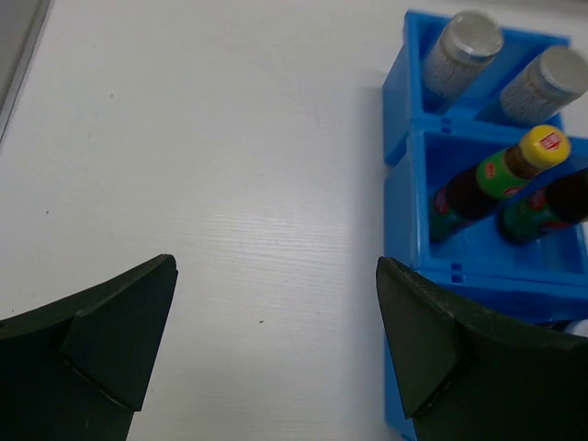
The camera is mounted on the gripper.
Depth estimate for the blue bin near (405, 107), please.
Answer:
approx. 398 millimetres
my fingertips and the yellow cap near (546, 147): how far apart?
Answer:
approx. 243 millimetres
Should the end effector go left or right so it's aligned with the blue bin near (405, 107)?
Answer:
right
